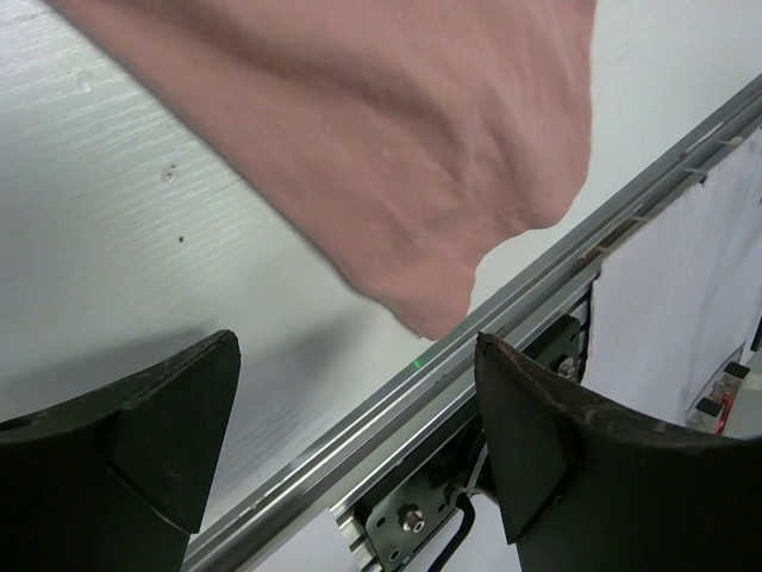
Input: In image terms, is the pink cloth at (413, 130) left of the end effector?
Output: no
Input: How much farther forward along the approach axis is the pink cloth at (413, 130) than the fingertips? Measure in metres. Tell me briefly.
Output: Close to 0.069 metres.
